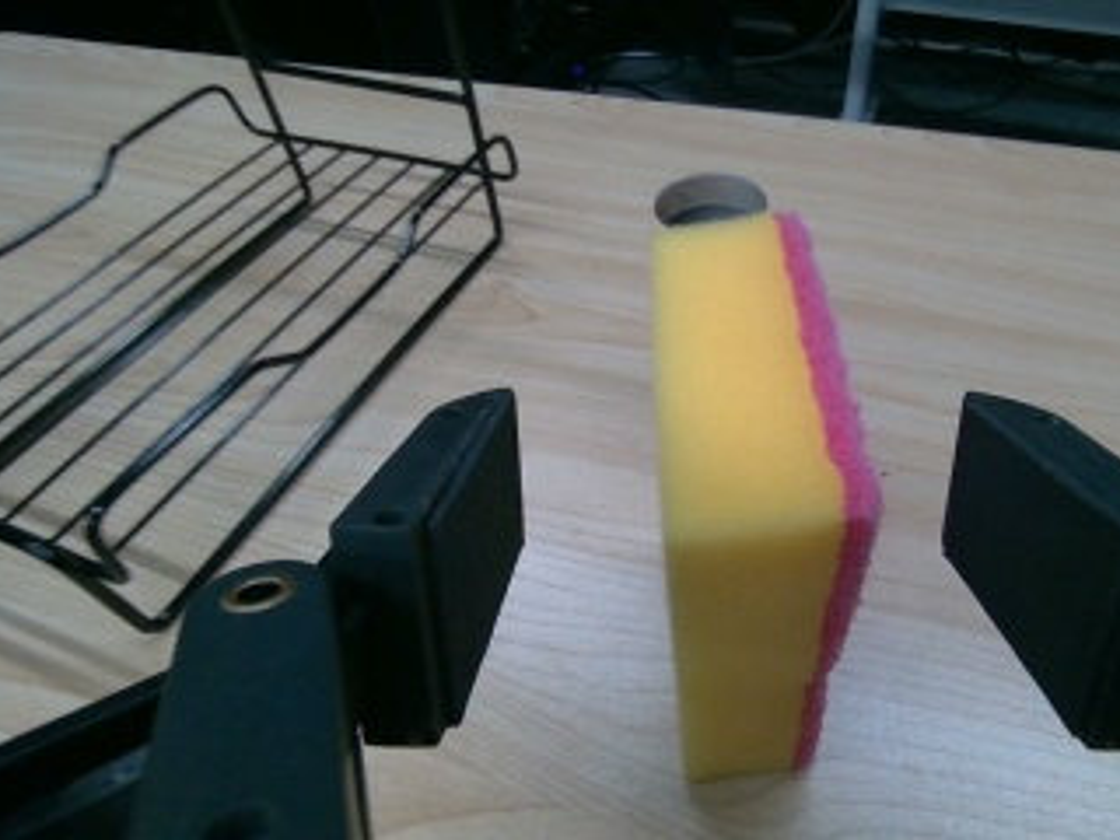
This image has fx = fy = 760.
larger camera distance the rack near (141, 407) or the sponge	the rack
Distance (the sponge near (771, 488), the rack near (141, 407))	10.6 inches
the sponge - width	1.1 inches
